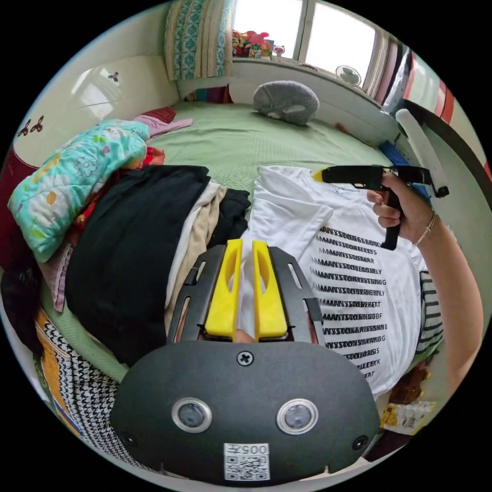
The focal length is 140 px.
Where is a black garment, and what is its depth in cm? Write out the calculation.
Position in the image: (231, 224)
Edge pixels: (219, 217), (247, 226)
Apparent size = √((247 − 219)² + (226 − 217)²) = 29 px
Real size ≈ 5.7 cm
Distance = focal length × real size ÷ apparent size = 140 × 5.7 ÷ 29 = 27.5 cm
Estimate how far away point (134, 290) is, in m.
0.135
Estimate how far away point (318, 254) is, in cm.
29.5
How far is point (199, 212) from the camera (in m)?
0.221
